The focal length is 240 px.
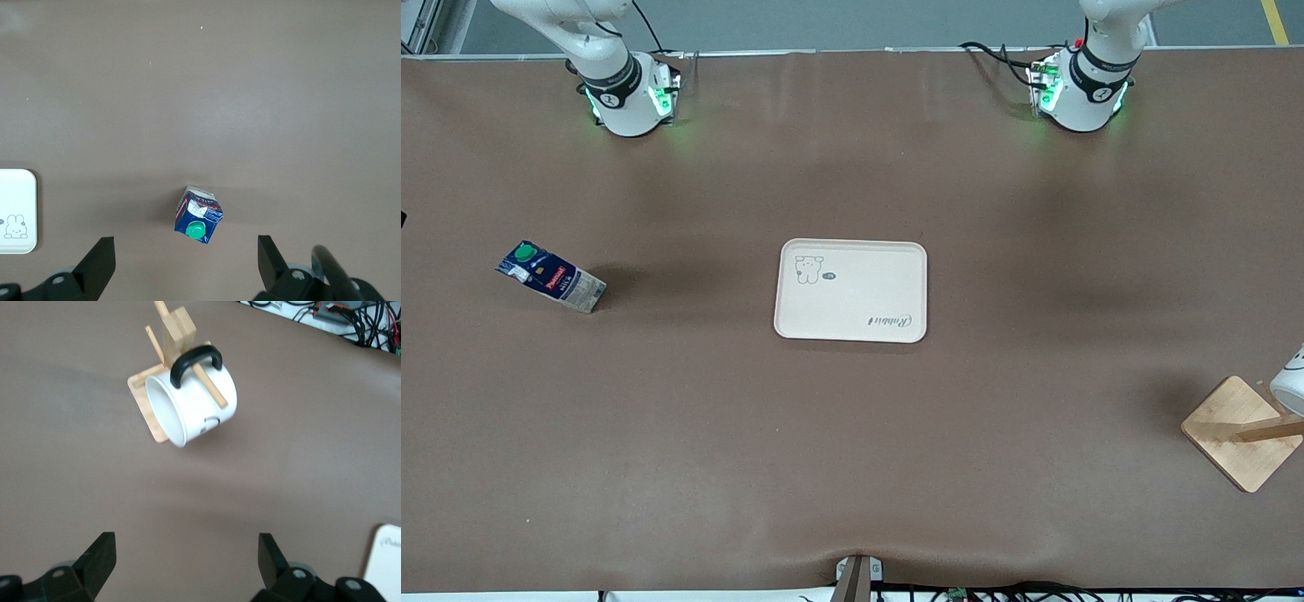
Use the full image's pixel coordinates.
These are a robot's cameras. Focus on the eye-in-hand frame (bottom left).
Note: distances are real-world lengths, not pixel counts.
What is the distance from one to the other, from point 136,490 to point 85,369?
295 mm

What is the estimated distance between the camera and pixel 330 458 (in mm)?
618

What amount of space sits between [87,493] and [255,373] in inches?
18.99

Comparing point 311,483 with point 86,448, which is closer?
point 86,448

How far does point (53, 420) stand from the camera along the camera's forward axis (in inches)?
20.91

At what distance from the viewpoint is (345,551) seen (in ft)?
2.055

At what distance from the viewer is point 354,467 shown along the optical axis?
627 mm

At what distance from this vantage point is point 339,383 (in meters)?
0.618

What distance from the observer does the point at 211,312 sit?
0.574 meters

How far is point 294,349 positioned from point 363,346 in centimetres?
19.2

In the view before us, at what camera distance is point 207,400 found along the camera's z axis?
0.287 meters

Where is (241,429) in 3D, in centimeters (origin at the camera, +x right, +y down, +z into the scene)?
(9.4, -6.0, 58.7)

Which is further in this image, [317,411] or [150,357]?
[317,411]

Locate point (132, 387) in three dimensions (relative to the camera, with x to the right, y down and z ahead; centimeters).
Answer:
(-15.7, -15.0, 54.4)

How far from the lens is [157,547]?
56.4 centimetres

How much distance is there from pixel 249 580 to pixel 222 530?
0.469 feet

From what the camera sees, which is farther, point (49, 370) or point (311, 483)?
point (311, 483)
